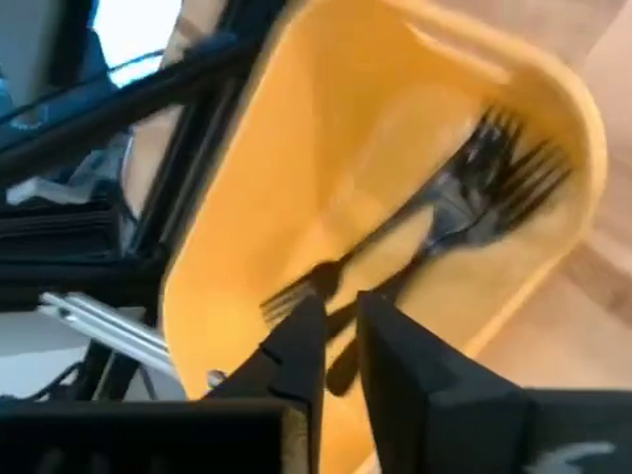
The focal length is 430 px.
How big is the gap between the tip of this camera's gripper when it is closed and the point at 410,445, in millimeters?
45

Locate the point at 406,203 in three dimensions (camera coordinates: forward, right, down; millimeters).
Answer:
(231, 48, -18)

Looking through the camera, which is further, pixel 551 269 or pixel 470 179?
pixel 470 179

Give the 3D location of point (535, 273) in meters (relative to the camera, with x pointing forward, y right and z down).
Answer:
(0.179, 0.090, 0.015)

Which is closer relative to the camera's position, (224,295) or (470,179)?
(470,179)

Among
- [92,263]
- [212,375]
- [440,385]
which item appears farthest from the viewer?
[92,263]

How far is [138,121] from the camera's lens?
0.895 feet

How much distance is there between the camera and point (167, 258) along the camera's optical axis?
1.236 feet

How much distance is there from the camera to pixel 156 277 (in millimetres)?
367

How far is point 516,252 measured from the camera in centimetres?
19.4

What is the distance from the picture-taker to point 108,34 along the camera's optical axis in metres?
0.551

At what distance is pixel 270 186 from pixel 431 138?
0.089 m

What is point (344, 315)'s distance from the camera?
25.2 cm

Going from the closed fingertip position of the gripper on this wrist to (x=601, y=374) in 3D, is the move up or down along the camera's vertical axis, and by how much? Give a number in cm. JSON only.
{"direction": "down", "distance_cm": 3.5}

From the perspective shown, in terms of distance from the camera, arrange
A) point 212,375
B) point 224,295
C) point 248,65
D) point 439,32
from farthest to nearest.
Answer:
point 248,65 → point 224,295 → point 212,375 → point 439,32

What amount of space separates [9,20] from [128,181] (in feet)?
1.388

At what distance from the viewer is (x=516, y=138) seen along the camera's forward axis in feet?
0.641

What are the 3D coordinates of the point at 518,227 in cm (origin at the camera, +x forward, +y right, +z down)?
(19.4, 9.0, -0.4)

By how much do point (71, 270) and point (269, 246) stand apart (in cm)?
17.3

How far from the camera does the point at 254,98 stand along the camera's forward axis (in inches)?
7.88

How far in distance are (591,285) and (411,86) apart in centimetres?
12.4

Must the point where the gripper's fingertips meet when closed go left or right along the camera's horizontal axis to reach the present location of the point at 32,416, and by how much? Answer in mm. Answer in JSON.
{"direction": "left", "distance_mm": 29}

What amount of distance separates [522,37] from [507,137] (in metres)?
0.048

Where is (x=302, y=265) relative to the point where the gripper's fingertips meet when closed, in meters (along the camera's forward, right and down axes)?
(0.166, -0.015, -0.001)

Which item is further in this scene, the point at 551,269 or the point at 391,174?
the point at 391,174

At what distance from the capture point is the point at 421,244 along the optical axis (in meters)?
0.224

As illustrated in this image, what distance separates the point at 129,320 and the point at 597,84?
0.333 meters
